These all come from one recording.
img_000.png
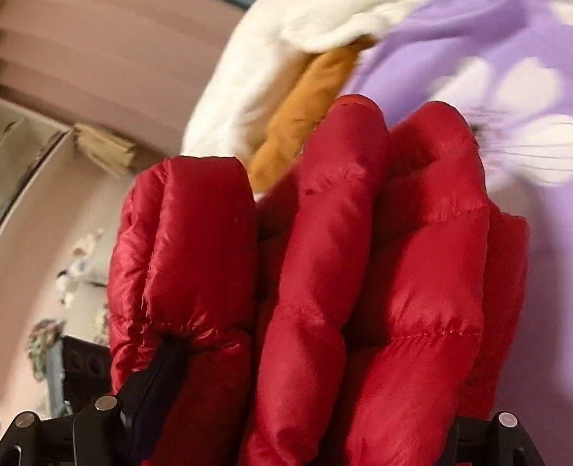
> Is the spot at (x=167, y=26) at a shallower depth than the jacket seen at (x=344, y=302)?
no
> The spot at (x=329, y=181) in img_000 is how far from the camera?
8.7cm
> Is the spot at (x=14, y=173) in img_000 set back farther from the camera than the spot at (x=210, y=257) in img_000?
yes
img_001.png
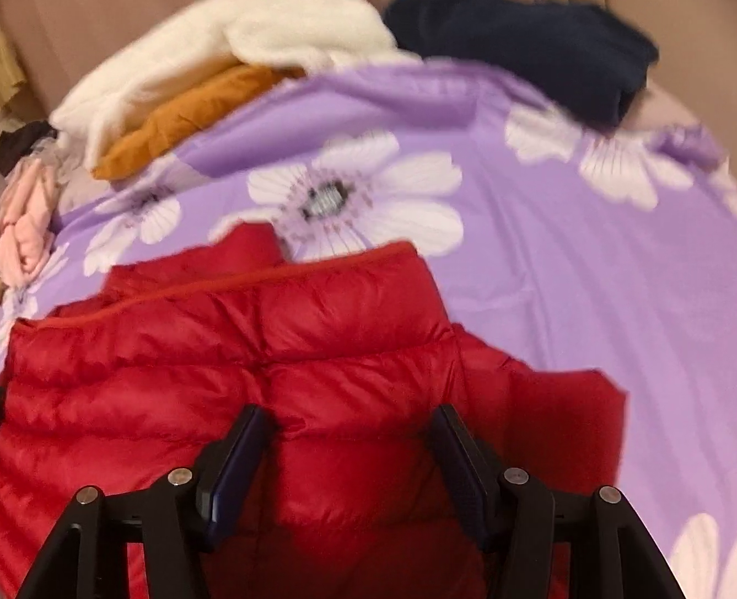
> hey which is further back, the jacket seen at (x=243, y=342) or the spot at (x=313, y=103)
the spot at (x=313, y=103)
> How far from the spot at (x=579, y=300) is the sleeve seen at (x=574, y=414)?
10.5cm
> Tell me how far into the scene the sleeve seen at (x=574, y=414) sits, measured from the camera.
9.2cm
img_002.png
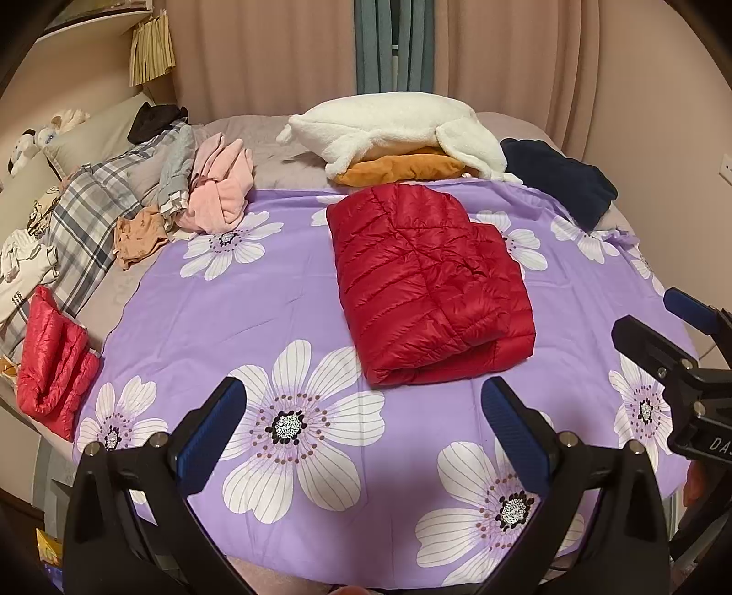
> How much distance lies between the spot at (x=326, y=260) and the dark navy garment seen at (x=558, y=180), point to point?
59.6cm
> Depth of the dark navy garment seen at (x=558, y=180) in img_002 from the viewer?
53.1cm
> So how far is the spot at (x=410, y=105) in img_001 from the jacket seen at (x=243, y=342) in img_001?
29.9cm
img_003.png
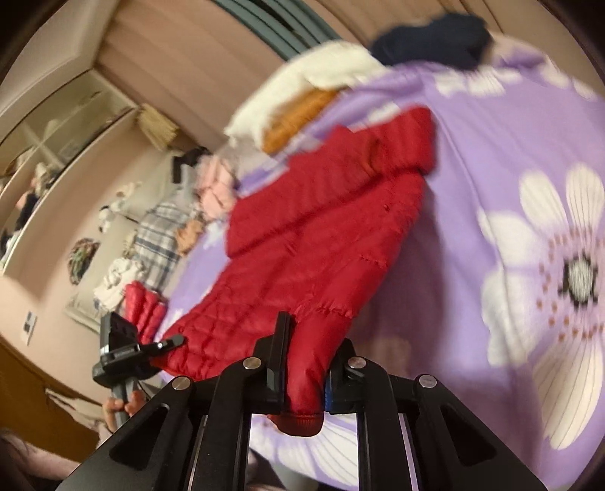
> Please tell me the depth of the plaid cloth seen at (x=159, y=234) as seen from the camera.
103.8cm
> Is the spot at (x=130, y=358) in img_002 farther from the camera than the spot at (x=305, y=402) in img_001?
yes
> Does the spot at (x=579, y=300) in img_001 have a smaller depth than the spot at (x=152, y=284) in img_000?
no
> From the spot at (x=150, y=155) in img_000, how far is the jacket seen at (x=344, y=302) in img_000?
184.3cm
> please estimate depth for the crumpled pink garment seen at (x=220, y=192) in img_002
57.9cm
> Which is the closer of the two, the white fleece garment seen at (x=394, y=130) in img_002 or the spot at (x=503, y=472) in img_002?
the spot at (x=503, y=472) in img_002
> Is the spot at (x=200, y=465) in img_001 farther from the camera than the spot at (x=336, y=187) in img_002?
no
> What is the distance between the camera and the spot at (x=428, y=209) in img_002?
34.4cm
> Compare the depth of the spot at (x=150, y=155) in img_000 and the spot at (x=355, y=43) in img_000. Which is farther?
the spot at (x=150, y=155) in img_000
